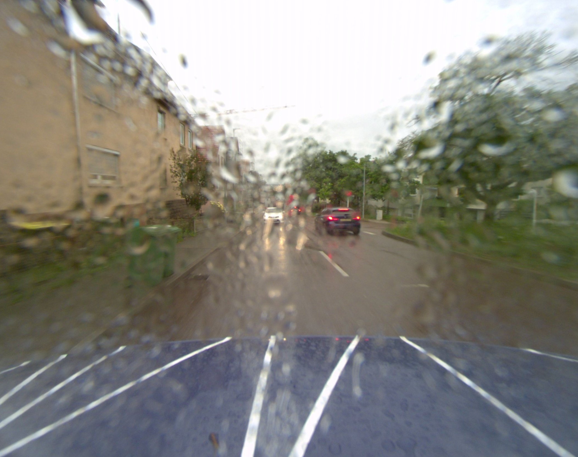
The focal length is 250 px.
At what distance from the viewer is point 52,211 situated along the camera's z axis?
6.49m

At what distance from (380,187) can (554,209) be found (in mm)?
14426

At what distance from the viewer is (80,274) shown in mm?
5043

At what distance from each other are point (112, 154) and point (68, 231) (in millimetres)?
4126

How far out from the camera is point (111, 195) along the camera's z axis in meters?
8.93

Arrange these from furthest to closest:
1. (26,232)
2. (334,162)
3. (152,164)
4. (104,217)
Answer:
(334,162) > (152,164) > (104,217) > (26,232)

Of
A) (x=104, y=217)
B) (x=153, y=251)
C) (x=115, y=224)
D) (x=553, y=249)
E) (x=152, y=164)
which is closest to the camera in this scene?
(x=153, y=251)

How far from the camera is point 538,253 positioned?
5.92 meters

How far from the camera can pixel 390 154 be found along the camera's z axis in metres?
29.9

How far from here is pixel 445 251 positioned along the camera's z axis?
26.8 ft

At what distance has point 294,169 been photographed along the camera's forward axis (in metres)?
44.0

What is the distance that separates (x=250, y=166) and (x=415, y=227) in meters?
48.0

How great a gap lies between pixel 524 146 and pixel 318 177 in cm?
3802

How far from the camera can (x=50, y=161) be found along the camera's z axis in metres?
6.31

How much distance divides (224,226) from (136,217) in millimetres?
7883

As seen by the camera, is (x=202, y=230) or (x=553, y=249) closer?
(x=553, y=249)

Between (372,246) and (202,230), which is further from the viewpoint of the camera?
(202,230)

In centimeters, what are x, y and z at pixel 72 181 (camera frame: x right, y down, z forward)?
(-652, -141, 709)

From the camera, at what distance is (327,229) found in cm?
1230

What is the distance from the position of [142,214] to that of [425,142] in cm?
1207

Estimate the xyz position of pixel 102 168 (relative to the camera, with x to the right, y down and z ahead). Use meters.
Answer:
(-6.73, -2.15, 8.55)

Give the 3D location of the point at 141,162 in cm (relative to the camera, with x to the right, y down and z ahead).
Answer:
(-678, -303, 1092)

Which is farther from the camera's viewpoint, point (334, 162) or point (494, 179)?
point (334, 162)
